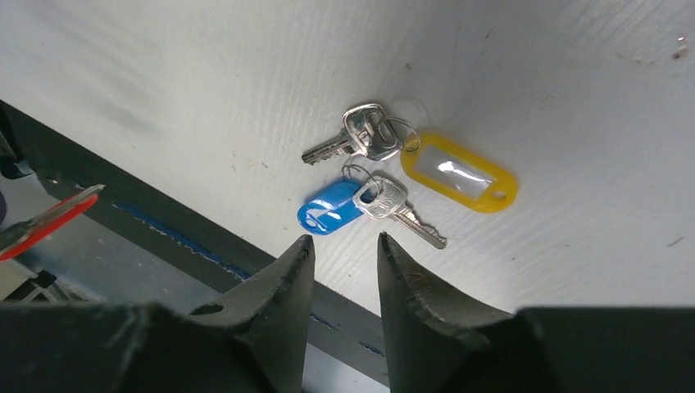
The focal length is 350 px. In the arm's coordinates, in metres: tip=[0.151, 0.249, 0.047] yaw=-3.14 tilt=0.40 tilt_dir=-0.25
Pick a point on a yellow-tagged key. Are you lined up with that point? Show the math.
Yellow-tagged key: pixel (445, 167)
Where the gripper would land: (363, 194)
Offset right in the image ≈ 0.034 m
Offset up in the image ≈ 0.027 m
Image right, in the arm's axes = (cos(yaw), sin(yaw)) = (cos(-3.14), sin(-3.14)) = (-1.000, -0.002)
Image up, in the arm's axes = (-sin(yaw), cos(yaw)) = (0.002, -1.000)
Move = offset right × image right + offset up × image up = 0.034 × (-1.000, -0.002) + 0.027 × (0.002, -1.000) = (-0.034, -0.027) m
Target = tip + move = (0.151, 0.249) + (-0.034, -0.027) = (0.117, 0.222) m
Distance to move = √((-0.034)² + (-0.027)²) = 0.043 m
Lined up (within 0.02 m)? 0.043 ≥ 0.02, so no
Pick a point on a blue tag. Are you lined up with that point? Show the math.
Blue tag: pixel (326, 213)
Where the gripper would land: (363, 194)
Offset right in the image ≈ -0.018 m
Offset up in the image ≈ -0.017 m
Image right, in the arm's axes = (cos(yaw), sin(yaw)) = (cos(-3.14), sin(-3.14)) = (-1.000, -0.002)
Image up, in the arm's axes = (-sin(yaw), cos(yaw)) = (0.002, -1.000)
Move = offset right × image right + offset up × image up = -0.018 × (-1.000, -0.002) + (-0.017) × (0.002, -1.000) = (0.018, 0.017) m
Target = tip + move = (0.151, 0.249) + (0.018, 0.017) = (0.169, 0.266) m
Distance to move = √(0.018² + 0.017²) = 0.025 m
Lined up (within 0.02 m)? 0.025 ≥ 0.02, so no
